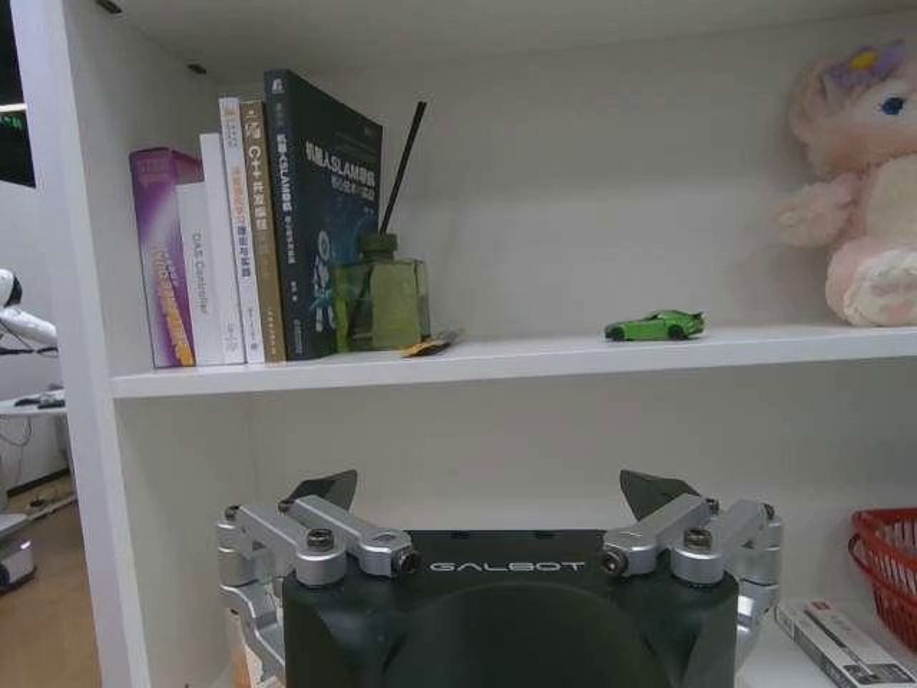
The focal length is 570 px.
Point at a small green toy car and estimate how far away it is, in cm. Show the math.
Location: (656, 326)
Edges: (605, 327), (704, 324)
Size in pixels = sqrt((704 - 605)^2 + (327 - 324)^2) = 99 px
True size ≈ 8.1 cm
Distance from the camera = focal length * true size / size in pixels = 570 * 8.1 / 99 = 46.6 cm
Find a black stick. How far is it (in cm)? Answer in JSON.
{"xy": [403, 165], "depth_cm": 57.1}
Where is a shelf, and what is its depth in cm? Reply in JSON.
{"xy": [473, 359], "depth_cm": 44.7}
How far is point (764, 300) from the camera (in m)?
0.65
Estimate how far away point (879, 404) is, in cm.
64.7
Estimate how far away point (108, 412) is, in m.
0.48
